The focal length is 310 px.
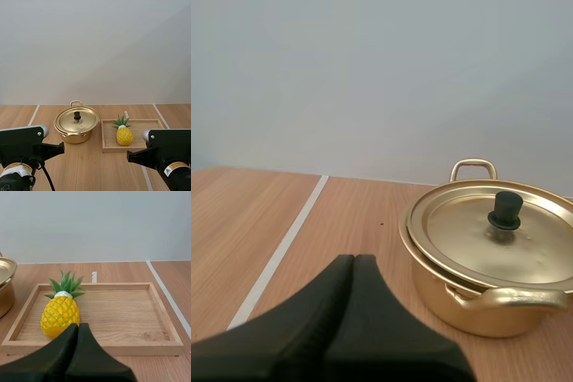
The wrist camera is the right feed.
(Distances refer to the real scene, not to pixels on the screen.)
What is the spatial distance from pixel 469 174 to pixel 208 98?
41.2 cm

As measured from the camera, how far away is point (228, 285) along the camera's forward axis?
0.30m

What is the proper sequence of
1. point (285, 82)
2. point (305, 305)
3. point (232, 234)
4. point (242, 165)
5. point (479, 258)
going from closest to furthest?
point (305, 305) < point (479, 258) < point (232, 234) < point (285, 82) < point (242, 165)

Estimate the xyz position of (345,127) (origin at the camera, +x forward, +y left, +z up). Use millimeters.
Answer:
(463, 55, 94)

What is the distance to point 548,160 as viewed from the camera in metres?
0.45

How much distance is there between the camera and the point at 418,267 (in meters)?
0.26

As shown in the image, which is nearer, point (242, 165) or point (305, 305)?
point (305, 305)

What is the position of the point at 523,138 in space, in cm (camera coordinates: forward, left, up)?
(43.5, -20.2, 7.6)

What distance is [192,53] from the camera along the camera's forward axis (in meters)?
0.43

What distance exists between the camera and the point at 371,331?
0.203ft

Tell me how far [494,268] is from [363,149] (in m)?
0.30

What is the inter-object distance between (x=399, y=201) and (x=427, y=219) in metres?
0.16

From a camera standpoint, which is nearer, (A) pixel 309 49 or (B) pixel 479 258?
(B) pixel 479 258

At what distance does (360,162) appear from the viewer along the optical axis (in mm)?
491

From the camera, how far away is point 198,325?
0.26m

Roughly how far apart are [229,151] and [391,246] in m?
0.33

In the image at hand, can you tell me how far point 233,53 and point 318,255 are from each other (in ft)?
0.99

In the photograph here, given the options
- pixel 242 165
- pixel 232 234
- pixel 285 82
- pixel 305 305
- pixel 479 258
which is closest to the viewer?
pixel 305 305

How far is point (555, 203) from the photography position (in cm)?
30.1

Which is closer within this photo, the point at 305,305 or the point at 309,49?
the point at 305,305

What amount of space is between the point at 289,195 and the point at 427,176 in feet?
0.69

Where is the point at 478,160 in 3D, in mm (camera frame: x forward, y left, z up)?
(356, -112, 35)

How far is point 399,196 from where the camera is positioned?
462 mm
